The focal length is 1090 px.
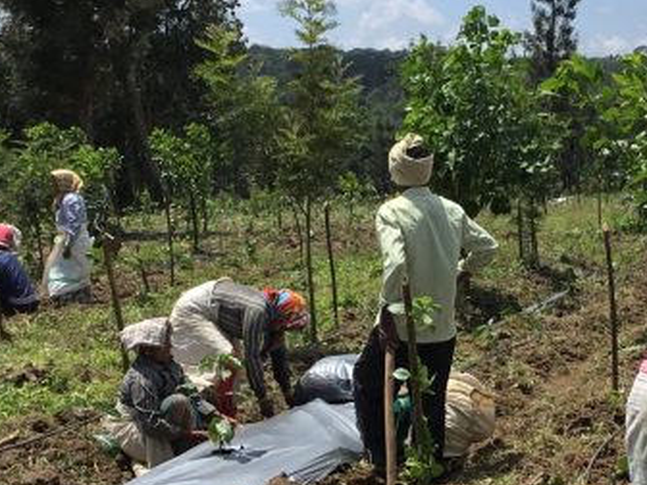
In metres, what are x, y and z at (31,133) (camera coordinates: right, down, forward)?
(-3.73, -1.38, 15.02)

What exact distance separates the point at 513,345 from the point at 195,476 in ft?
13.9

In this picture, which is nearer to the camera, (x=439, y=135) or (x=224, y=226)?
(x=439, y=135)

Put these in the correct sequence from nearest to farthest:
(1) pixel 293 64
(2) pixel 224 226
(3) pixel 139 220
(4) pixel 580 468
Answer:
(4) pixel 580 468
(1) pixel 293 64
(2) pixel 224 226
(3) pixel 139 220

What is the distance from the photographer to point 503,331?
32.3 feet

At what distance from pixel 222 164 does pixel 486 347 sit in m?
12.1

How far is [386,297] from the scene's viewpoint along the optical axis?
534 cm

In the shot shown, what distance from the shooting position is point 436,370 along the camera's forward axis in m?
5.72

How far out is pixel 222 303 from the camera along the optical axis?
6.64 m

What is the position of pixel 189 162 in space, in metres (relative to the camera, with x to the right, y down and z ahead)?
(-2.13, -1.27, 18.40)

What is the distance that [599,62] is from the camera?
11185mm

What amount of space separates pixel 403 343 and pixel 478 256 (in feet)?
2.14

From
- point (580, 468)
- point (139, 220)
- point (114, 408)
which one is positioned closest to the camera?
point (580, 468)

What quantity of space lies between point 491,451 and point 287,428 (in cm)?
126

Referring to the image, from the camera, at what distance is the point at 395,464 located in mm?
5588

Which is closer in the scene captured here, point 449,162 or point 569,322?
point 569,322

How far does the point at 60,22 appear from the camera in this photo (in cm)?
2547

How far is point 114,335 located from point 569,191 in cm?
2198

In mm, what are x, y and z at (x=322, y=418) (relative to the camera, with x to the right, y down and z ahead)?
(-5, 1046, 6446)

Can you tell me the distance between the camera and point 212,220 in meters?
24.0

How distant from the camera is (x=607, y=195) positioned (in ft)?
79.9

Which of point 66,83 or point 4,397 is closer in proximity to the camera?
point 4,397

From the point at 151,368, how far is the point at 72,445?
1.10 meters
